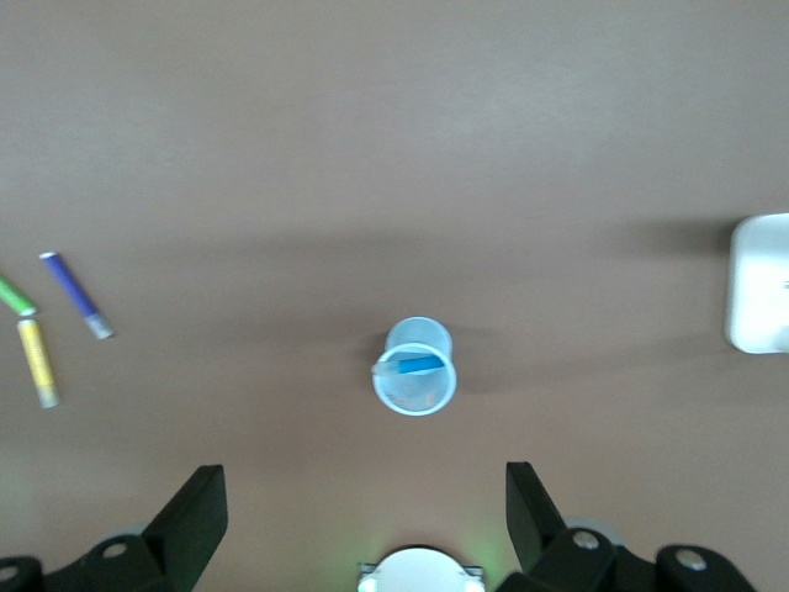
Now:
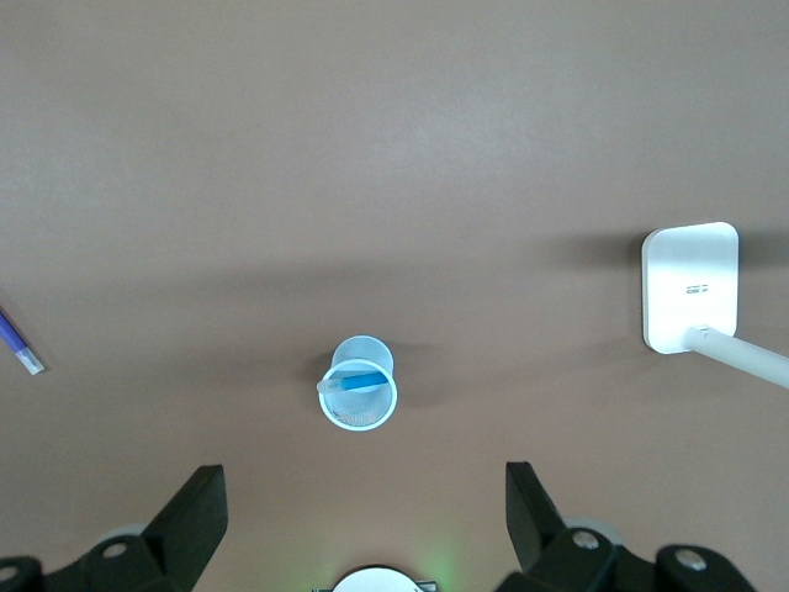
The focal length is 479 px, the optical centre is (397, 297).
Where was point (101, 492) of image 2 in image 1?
[162, 454]
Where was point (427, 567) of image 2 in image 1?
[474, 551]
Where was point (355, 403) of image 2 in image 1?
[410, 387]
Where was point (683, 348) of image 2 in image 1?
[772, 348]
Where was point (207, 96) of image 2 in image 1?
[270, 63]
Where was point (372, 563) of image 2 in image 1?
[419, 543]
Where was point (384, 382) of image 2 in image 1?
[441, 366]
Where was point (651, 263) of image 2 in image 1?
[745, 253]
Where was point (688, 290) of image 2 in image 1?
[785, 285]
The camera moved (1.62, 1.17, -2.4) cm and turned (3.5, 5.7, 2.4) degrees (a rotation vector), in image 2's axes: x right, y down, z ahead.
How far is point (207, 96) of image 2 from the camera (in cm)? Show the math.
Match in image 1: (270, 63)
Lens distortion: small
Corrected for the turn = (270, 63) rotated by (-3.5, -5.7, -2.4) degrees = (212, 98)
Parallax in x = 212 - 207 = 5 px, too small to triangulate
Depth by eye: about 56.9 cm
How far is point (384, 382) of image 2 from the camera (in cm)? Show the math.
Match in image 1: (441, 366)
Lens distortion: small
Corrected for the turn = (441, 366) rotated by (-3.5, -5.7, -2.4) degrees = (397, 395)
Parallax in x = 397 - 384 = 13 px
Pixels from centre = 397 - 397 = 0 px
Depth = (focal length * move right - pixels from centre * move ahead) / parallax = (479 * 1.62 - 0 * (-2.4)) / 13 = (775.98 - 0) / 13 = 775.98 / 13 = 59.7 cm
